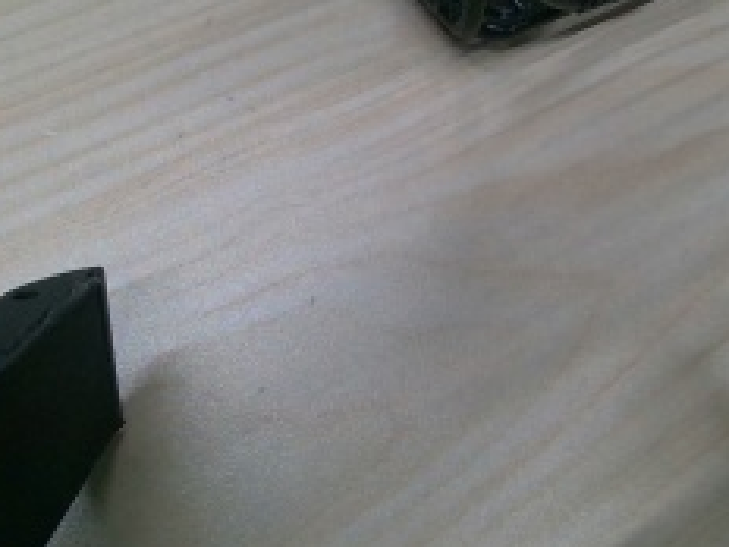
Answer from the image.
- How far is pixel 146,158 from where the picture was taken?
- 4.9 in
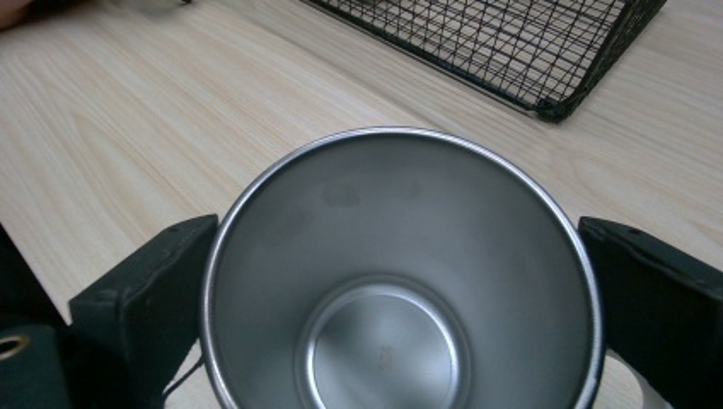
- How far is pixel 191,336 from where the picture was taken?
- 2.9 in
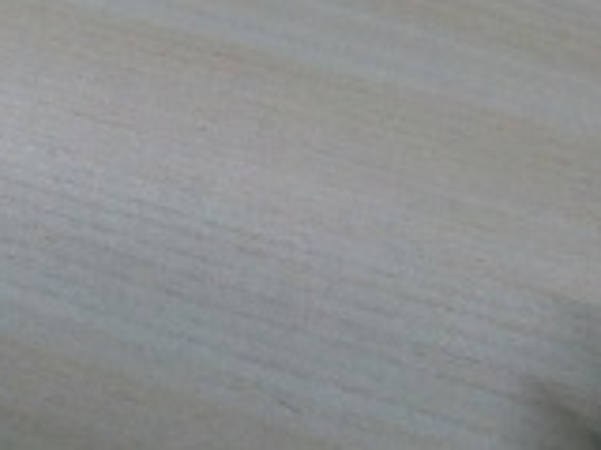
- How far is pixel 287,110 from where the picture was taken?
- 4.9 in
